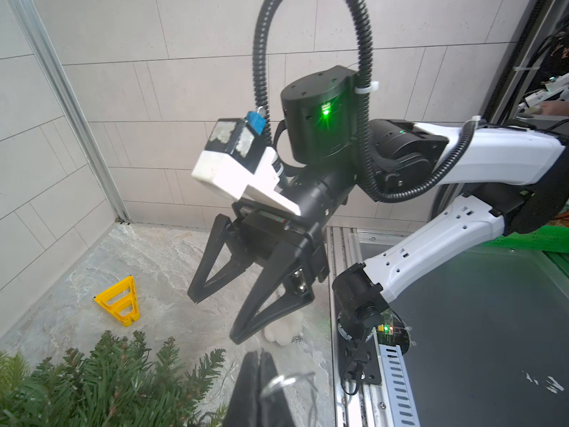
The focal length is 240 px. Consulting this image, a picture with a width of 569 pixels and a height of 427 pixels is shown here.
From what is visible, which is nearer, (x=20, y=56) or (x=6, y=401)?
(x=6, y=401)

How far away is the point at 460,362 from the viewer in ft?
1.529

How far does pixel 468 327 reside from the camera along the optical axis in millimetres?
521

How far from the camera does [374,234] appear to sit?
29.37 inches

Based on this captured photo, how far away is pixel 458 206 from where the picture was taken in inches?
15.71

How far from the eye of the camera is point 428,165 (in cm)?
25.8

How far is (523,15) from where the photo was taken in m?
0.477

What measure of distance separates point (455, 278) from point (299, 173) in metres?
0.569

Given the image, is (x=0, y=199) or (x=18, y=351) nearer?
(x=18, y=351)

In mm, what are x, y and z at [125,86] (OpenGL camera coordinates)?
(-406, 302, -576)

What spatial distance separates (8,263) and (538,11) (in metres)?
1.131

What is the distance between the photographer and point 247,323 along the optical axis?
18.8cm

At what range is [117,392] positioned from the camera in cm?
17.1

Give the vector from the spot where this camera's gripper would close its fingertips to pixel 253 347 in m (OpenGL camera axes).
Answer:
(-0.054, -0.200, -0.377)

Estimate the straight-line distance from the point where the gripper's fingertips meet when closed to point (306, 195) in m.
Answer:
0.150

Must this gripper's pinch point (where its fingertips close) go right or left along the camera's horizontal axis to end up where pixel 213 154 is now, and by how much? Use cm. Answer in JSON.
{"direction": "left", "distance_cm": 3.9}

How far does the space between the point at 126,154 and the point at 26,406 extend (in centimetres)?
68.0

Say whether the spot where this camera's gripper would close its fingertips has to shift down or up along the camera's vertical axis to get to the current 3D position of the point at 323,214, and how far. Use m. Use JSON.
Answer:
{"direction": "up", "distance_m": 0.053}

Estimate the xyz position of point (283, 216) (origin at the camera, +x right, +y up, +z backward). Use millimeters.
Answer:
(-2, -3, -209)

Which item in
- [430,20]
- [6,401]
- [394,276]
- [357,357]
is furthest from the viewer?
[430,20]

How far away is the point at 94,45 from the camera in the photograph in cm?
53.1

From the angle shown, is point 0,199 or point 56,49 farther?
point 56,49

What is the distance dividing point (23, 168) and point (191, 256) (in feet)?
1.440

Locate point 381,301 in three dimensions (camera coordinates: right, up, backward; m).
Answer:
(0.158, -0.138, -0.410)

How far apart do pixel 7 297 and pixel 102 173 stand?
381mm

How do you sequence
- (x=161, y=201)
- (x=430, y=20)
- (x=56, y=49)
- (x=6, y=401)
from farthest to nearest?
(x=161, y=201), (x=56, y=49), (x=430, y=20), (x=6, y=401)

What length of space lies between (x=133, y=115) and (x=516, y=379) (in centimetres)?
97.9
